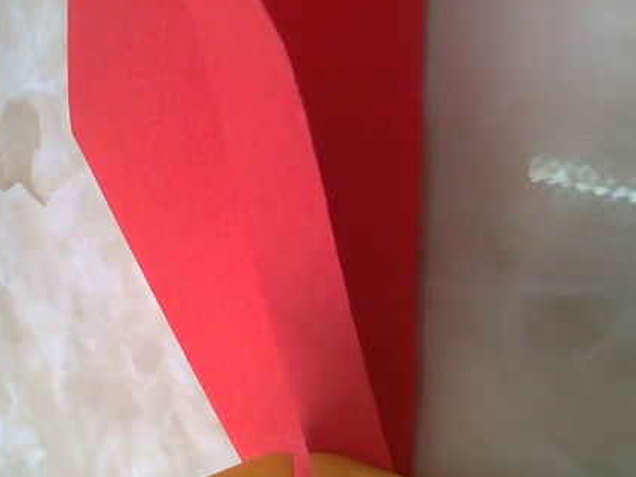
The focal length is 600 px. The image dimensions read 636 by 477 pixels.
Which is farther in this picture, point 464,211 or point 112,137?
point 112,137

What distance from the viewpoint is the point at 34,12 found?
5.70 inches

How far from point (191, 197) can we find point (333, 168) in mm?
38

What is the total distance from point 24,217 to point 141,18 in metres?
0.076

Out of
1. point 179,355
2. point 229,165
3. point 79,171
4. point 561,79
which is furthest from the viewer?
point 79,171

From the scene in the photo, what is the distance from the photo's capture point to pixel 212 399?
108 millimetres

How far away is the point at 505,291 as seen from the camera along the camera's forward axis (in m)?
0.072

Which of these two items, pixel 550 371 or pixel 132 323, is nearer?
pixel 550 371

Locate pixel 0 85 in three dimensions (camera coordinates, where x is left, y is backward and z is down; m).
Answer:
(0.087, -0.161, -0.042)

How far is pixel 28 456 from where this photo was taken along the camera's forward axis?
171 millimetres

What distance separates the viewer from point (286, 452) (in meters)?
0.095

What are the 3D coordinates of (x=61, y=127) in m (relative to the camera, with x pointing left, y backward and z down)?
(0.061, -0.141, -0.026)

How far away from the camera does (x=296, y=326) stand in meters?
0.083

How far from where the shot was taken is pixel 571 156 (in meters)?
0.066

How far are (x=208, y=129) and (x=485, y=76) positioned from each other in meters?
0.047

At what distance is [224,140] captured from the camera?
9.6 centimetres

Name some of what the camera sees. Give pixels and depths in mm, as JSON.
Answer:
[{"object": "paper", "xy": [226, 129], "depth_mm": 90}]

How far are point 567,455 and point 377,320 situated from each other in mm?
27
